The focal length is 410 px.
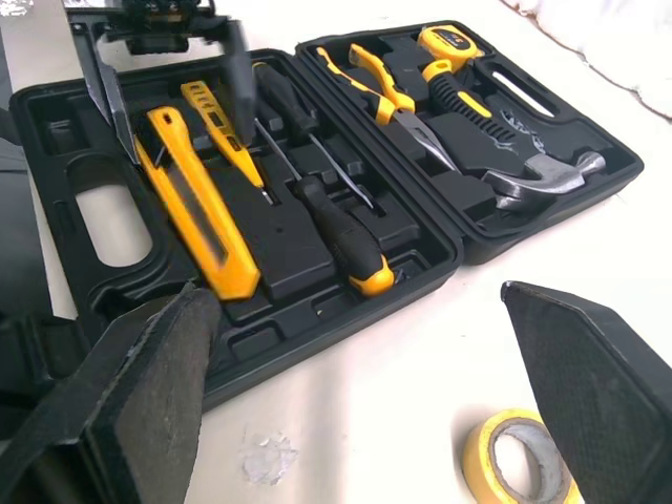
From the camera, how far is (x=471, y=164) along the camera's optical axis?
10.96 inches

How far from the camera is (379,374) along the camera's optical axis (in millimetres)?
205

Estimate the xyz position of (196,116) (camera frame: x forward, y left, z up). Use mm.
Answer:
(268, 90, 91)

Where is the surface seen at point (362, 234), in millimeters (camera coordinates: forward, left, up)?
(222, -15, 11)

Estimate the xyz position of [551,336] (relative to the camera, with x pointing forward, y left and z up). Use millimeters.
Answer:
(80, -43, -16)

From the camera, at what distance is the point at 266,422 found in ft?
0.607

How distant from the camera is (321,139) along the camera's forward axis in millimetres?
288

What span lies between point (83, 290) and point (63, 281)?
25 millimetres

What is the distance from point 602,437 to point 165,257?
7.29 inches

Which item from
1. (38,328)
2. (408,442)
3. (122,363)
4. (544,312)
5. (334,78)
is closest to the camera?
(122,363)

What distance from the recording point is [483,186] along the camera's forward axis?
0.266 m

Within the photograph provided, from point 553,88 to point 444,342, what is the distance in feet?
1.063

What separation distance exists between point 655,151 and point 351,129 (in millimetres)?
290

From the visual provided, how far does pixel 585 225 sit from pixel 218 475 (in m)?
0.281

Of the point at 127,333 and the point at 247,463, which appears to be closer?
the point at 127,333

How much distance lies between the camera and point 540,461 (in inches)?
7.49

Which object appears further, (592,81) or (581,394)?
(592,81)

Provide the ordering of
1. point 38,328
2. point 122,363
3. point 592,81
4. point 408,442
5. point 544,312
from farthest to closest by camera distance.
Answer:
1. point 592,81
2. point 408,442
3. point 38,328
4. point 544,312
5. point 122,363

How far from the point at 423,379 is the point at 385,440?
0.036m

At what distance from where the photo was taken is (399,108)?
307 mm

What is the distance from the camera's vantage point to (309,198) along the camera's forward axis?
0.240 m

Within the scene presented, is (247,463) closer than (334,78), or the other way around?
(247,463)

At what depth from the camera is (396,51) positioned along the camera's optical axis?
0.352m
